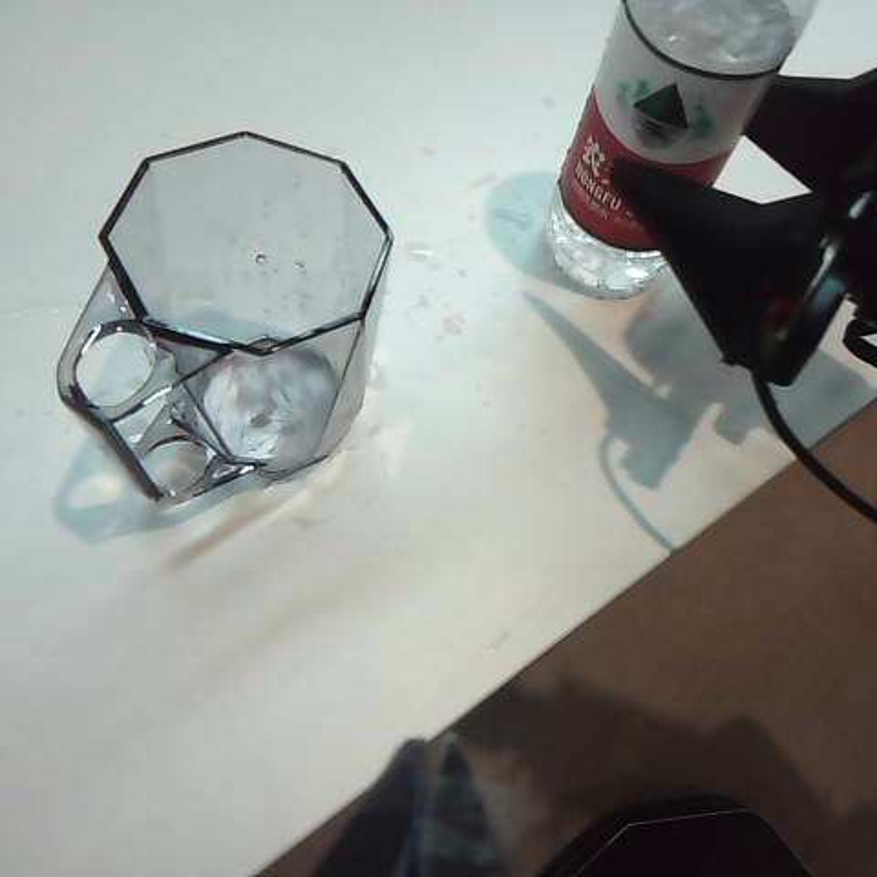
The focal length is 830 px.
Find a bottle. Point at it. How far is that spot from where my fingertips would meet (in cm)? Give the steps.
Where the fingertips would meet: pixel (431, 773), depth ≈ 9.5 cm
Bottle: pixel (689, 64), depth ≈ 28.5 cm
Forward = object depth − fingertip depth = 28.5 − 9.5 = 19.0 cm
Right of the fingertips ≈ 7.0 cm
Down from the fingertips ≈ -16.7 cm
Distance = √(forward² + right² + down²) = √(19.0² + 7.0² + (-16.7)²) = 26.2 cm
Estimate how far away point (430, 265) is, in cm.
38.0
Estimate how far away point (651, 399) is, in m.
0.372
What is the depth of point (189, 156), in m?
0.250
